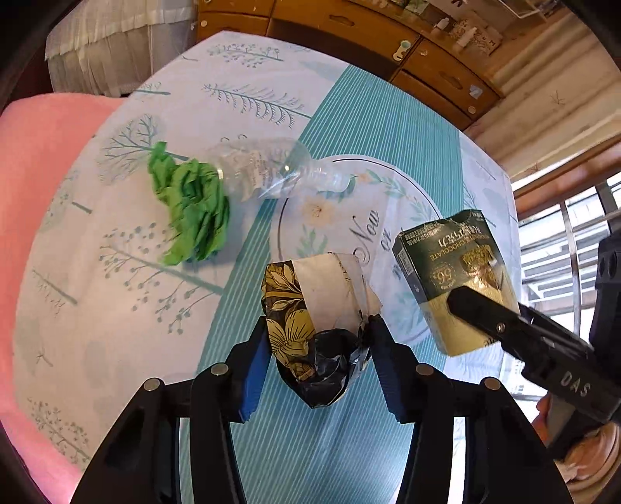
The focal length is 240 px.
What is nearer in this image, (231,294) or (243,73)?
(231,294)

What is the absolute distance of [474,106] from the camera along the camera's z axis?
58.5cm

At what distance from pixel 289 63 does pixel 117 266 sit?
12.37 inches

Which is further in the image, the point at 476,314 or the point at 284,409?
the point at 284,409

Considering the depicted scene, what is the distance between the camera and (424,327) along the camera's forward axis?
20.2 centimetres

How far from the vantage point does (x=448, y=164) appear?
264mm

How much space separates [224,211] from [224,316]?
76 mm

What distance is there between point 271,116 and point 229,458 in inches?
10.17

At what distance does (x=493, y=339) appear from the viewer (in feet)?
0.31

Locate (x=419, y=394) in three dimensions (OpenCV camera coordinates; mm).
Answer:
(31, 40, 62)

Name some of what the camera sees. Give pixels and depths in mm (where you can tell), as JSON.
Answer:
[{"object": "crushed clear bottle", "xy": [268, 171]}, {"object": "crumpled black-and-gold floral wrapper", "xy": [310, 322], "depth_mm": 84}]

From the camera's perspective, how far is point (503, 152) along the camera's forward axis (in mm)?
475

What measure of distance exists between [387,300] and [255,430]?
0.500ft

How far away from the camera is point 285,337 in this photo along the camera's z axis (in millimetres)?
82

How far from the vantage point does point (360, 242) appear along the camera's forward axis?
0.657 feet

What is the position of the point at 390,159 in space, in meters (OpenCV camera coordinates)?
(0.076, -0.117, 0.233)

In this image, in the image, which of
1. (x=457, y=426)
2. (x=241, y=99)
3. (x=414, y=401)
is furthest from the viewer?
(x=241, y=99)

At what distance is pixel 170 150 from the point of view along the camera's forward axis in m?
0.17
